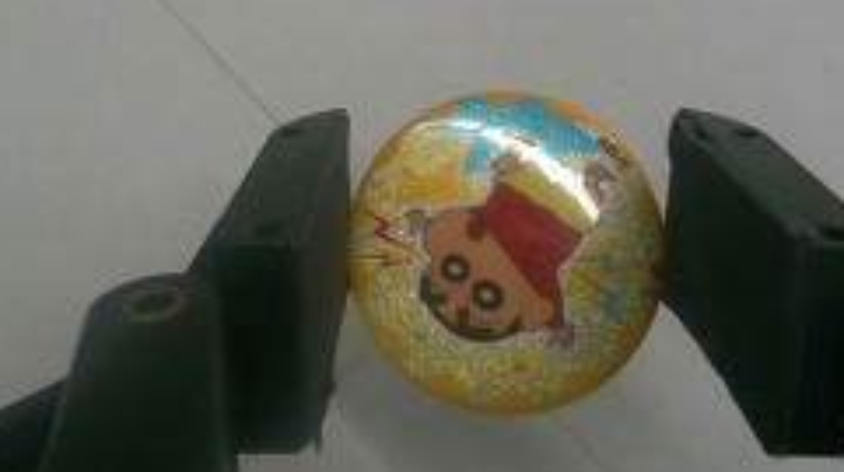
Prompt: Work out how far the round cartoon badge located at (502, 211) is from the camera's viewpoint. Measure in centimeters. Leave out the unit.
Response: 8.4

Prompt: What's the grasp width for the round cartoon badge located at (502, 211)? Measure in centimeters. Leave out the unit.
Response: 3.5

